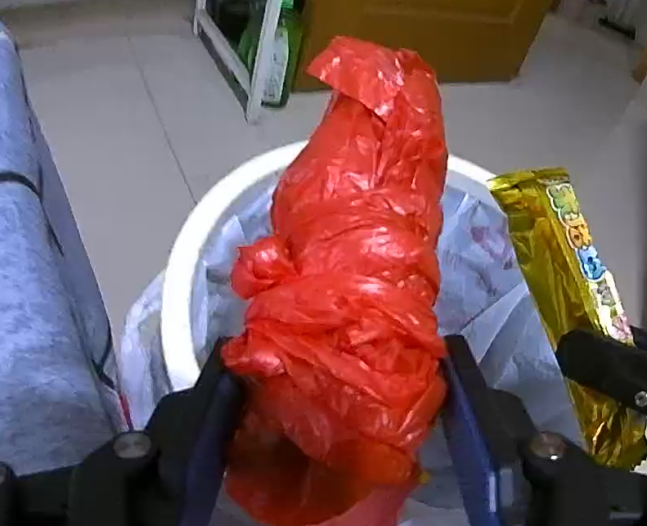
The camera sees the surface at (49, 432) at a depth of 13 centimeters.
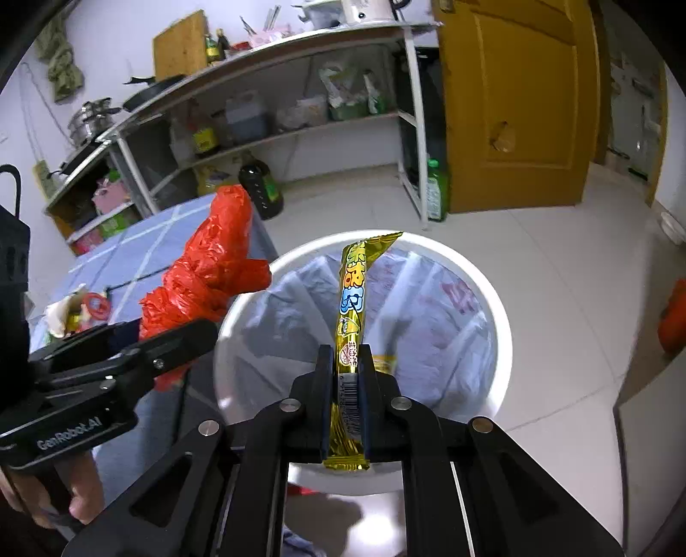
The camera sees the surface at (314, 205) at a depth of 119 centimeters.
